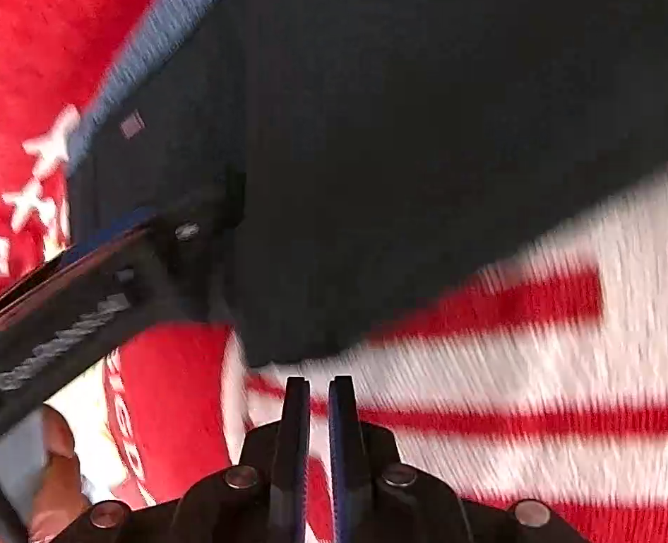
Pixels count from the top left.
Compute the depth of the surface at (556, 237) in camera coordinates. (in mm)
97
Compute the depth of the surface at (260, 466) in camera coordinates. (in mm)
87
Compute the depth of the surface at (659, 465) in camera coordinates. (in mm)
80
Compute the depth of the surface at (286, 520) in camera coordinates. (in mm)
72
Compute the depth of the surface at (176, 6) in camera coordinates. (in mm)
216
Compute the depth of the surface at (552, 425) in camera coordinates. (in mm)
101
i need the depth for the surface at (529, 440)
(in mm)
106
